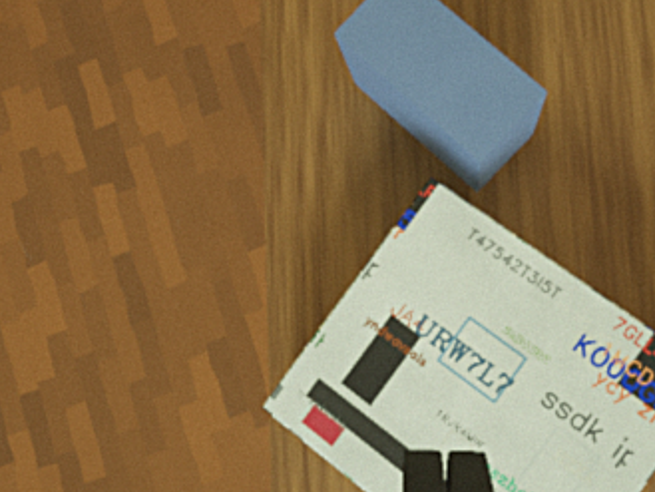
Input: Estimate the camera's range to the box seen at <496, 385>.
A. 5.7 inches B. 10.4 inches
Output: B. 10.4 inches
Input: The block seen at <440, 78> is how far from the box seen at <496, 385>?
A. 11.2 inches B. 24.1 inches C. 5.2 inches
Output: C. 5.2 inches
Input: What's the length of the vector from the spot at <84, 263> to the spot at <514, 261>?
A. 5.5 inches B. 9.0 inches
Output: B. 9.0 inches
Input: Depth estimate for the block seen at <440, 78>, please.
A. 3.0 inches B. 1.6 inches C. 10.8 inches D. 5.7 inches
Output: C. 10.8 inches
